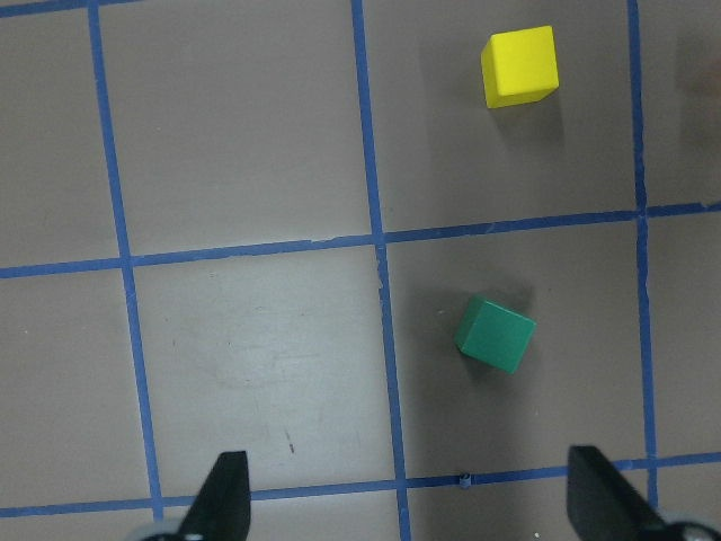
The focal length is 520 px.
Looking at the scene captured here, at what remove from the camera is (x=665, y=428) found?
1.623 feet

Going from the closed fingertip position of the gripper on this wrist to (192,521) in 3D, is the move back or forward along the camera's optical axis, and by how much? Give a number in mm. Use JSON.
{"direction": "back", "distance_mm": 48}

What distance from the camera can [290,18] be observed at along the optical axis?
1.541 feet

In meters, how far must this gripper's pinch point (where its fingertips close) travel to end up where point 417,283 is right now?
0.334

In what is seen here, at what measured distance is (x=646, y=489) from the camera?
0.501 metres

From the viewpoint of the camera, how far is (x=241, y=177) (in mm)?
484

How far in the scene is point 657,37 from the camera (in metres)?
0.463

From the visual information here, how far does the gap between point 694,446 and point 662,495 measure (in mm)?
56

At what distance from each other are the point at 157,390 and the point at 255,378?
0.316 feet

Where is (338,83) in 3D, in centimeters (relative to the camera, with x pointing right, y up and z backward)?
(-2.3, 17.1, -47.4)

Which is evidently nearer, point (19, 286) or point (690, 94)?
point (690, 94)

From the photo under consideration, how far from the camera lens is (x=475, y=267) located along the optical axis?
1.593 feet

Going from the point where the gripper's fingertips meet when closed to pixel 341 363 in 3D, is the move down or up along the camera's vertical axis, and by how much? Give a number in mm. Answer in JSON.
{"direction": "down", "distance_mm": 29}

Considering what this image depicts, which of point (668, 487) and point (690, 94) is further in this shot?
point (668, 487)

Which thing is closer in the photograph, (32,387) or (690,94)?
(690,94)

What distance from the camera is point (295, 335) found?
496 mm

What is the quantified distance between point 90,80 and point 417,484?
0.488 metres

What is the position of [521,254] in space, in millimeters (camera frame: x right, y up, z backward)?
(146, 17, -483)

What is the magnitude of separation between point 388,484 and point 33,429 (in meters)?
0.352

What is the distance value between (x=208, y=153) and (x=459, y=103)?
23.3cm

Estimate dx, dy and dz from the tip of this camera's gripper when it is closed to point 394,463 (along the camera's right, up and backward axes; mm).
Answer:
(18, -127, -344)

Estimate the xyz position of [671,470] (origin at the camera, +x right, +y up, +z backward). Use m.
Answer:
(0.295, -0.189, -0.498)

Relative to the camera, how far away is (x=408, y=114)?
0.475 meters

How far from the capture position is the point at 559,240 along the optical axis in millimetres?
481

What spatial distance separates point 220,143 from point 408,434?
0.326 meters
